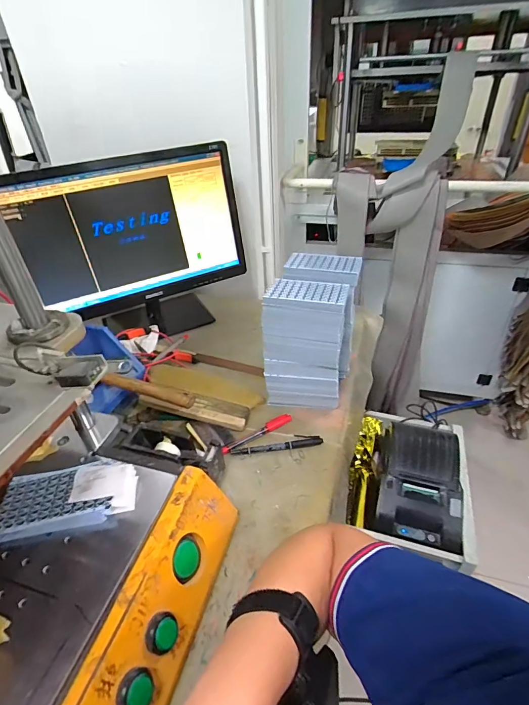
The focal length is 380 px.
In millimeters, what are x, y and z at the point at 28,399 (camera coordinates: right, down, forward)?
(-209, 41, 335)

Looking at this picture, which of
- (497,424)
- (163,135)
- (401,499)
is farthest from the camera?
(497,424)

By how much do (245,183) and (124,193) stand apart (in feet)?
0.91

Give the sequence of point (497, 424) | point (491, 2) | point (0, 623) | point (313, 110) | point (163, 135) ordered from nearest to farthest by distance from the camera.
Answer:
point (0, 623) → point (163, 135) → point (491, 2) → point (497, 424) → point (313, 110)

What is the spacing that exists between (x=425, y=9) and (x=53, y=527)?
1581 mm

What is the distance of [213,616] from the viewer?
40.3 centimetres

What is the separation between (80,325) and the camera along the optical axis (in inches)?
17.44

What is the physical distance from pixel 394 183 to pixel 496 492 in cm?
126.2

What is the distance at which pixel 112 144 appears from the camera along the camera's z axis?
922 millimetres

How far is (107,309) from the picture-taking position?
796mm

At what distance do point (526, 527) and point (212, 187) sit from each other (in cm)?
162.6

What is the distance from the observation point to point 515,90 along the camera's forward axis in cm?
138.5

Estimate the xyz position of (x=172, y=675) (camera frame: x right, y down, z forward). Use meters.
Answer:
(-0.085, 0.301, 0.352)

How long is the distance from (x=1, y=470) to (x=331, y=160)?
1794 mm

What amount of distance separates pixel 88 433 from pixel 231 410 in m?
0.21

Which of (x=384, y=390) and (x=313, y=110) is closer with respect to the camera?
(x=384, y=390)

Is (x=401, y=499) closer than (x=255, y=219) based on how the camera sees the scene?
Yes

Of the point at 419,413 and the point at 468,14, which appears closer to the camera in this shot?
the point at 419,413

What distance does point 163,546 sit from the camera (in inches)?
15.20

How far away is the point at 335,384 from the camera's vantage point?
0.60 metres

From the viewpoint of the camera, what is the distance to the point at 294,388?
0.61 meters

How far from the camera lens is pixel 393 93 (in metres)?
1.31

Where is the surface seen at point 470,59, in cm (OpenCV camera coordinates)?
(55.8, -79.6, 102.9)
